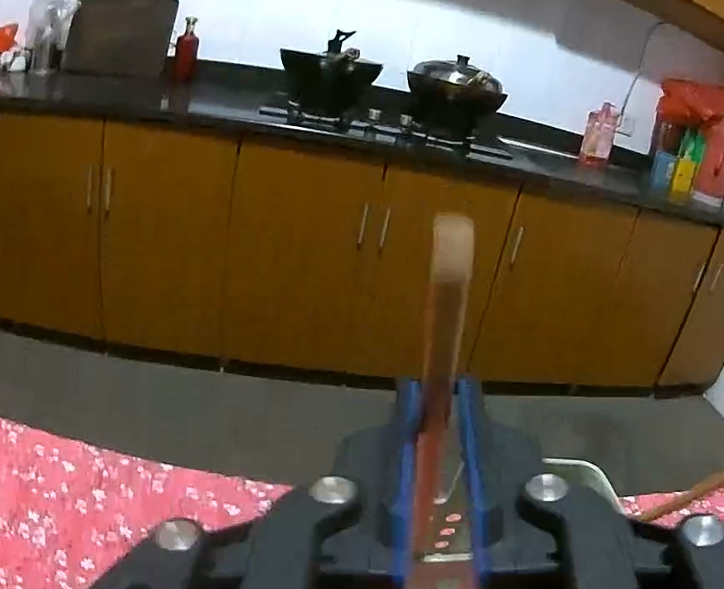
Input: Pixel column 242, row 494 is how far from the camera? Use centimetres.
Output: about 38.4 cm
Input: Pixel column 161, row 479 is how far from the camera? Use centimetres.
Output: about 37.7 cm
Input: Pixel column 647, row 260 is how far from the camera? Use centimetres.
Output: about 146.6 cm
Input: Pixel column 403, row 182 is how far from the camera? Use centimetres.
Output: about 130.1 cm
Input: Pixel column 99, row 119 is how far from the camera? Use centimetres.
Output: about 115.4 cm
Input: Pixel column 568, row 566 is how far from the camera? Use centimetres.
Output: about 6.0 cm
